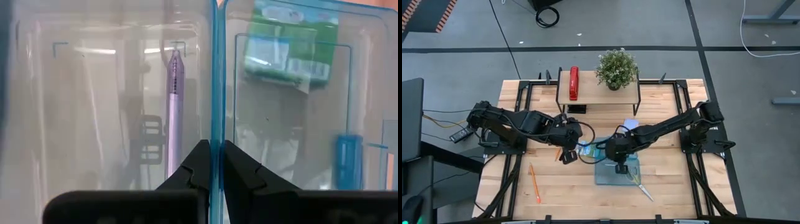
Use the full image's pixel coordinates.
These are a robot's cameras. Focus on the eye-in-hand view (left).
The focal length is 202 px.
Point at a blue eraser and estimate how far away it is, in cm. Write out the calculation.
Position in the image: (348, 158)
Edges: (334, 161), (362, 162)
Apparent size = sqrt((362 - 334)^2 + (162 - 161)^2) = 28 px
Actual size: about 2.5 cm
Depth = focal length * actual size / apparent size = 202 * 2.5 / 28 = 18.0 cm
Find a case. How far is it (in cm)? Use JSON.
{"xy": [292, 43], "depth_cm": 19.6}
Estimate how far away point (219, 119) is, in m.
0.201
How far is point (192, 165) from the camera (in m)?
0.074
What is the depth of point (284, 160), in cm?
19.2
